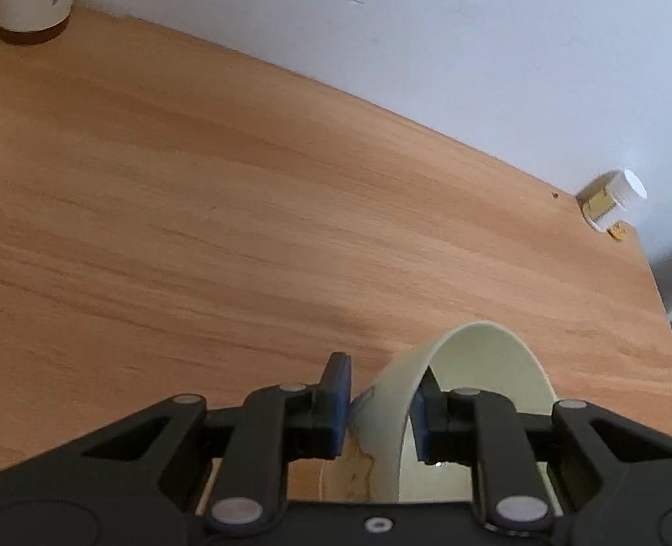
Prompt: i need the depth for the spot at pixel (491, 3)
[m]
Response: approximately 0.329 m

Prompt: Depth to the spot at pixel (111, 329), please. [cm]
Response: approximately 21.9 cm

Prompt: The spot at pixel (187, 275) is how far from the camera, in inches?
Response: approximately 10.0 in

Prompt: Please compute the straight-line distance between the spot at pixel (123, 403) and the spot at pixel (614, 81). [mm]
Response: approximately 461 mm

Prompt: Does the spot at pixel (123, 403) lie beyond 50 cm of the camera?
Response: nope

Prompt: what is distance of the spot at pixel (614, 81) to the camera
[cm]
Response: approximately 37.8 cm

